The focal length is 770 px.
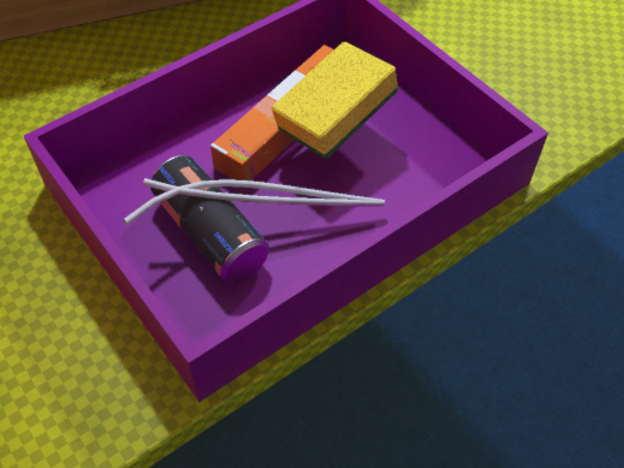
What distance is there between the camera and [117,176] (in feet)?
2.608

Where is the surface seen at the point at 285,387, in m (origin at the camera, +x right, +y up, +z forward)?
(-0.050, -0.289, 1.442)

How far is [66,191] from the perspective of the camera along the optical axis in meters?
0.690

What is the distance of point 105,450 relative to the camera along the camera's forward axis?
0.626m

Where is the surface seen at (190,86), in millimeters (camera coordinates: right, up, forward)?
(-129, 157, 816)

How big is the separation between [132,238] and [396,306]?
0.882m

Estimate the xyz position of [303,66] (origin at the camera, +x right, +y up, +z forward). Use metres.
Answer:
(-0.010, 0.182, 0.841)

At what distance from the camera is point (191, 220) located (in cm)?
70.7

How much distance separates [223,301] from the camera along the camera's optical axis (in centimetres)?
70.8

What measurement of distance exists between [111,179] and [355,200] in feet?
0.838

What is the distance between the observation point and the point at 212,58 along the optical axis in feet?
2.653

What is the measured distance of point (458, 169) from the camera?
31.63 inches

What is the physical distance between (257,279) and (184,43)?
35.1 cm

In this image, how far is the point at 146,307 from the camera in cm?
63.0

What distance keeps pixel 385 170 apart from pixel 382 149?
2.8cm

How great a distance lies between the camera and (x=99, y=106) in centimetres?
75.4

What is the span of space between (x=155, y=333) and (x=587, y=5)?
26.42 inches
